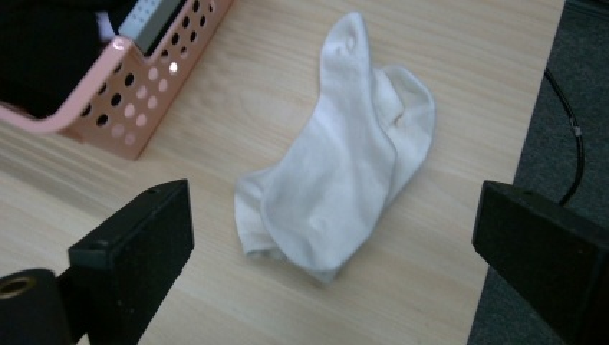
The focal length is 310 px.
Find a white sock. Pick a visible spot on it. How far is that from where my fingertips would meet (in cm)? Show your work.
Where the fingertips would meet: at (328, 190), depth: about 11.2 cm
White sock: at (343, 154), depth: about 23.2 cm
Ahead = object depth - fingertip depth = 23.2 - 11.2 = 12.0 cm
Right of the fingertips: about 2.1 cm
Down from the fingertips: about -2.0 cm
Total distance = sqrt(ahead^2 + right^2 + down^2) = sqrt(12.0^2 + 2.1^2 + (-2.0)^2) = 12.3 cm
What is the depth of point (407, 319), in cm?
20.4
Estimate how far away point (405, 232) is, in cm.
21.7
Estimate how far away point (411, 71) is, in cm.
24.8
